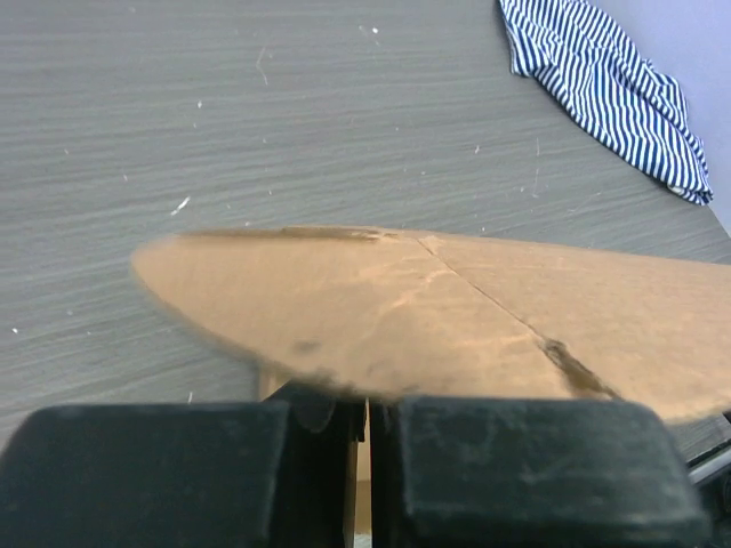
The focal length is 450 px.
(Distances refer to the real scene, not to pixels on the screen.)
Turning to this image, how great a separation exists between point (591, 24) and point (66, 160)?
0.74 metres

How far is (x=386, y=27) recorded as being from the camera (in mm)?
582

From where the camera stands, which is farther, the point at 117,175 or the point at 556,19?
the point at 556,19

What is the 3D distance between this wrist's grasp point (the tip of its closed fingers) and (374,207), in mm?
325

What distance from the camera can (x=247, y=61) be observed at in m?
0.50

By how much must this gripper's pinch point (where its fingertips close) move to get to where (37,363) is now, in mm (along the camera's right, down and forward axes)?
(-239, 47, 174)

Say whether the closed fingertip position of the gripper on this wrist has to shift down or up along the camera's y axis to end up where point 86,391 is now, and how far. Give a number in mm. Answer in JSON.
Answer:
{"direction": "down", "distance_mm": 68}

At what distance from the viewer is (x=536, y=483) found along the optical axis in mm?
31

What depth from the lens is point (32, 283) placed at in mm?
345

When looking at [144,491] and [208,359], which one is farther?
[208,359]

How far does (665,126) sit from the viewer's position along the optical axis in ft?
2.01

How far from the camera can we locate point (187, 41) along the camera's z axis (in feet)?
1.59

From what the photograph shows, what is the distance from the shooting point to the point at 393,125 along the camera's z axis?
0.52 metres

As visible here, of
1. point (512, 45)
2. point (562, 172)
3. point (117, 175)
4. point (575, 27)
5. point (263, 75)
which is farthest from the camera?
point (575, 27)

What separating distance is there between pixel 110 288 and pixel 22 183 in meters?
0.12

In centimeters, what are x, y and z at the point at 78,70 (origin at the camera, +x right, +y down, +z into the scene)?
(-28.3, -20.3, 43.4)

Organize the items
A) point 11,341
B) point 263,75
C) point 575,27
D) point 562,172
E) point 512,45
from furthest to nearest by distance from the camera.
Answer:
point 575,27, point 512,45, point 562,172, point 263,75, point 11,341

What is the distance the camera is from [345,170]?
1.543 feet

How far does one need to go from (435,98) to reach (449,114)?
0.03m

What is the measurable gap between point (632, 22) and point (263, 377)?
0.81 metres

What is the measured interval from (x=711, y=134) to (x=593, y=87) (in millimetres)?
201

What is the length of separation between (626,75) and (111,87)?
66.7 centimetres

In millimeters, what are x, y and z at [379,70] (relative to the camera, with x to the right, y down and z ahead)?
(17, -253, 546)

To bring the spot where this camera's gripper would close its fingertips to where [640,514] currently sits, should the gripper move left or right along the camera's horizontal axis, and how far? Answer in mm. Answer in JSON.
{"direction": "right", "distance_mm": 20}

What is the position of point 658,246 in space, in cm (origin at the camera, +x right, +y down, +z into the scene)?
(36.6, -3.8, 55.4)

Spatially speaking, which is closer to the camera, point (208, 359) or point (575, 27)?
point (208, 359)

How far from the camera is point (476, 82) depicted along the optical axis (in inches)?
23.09
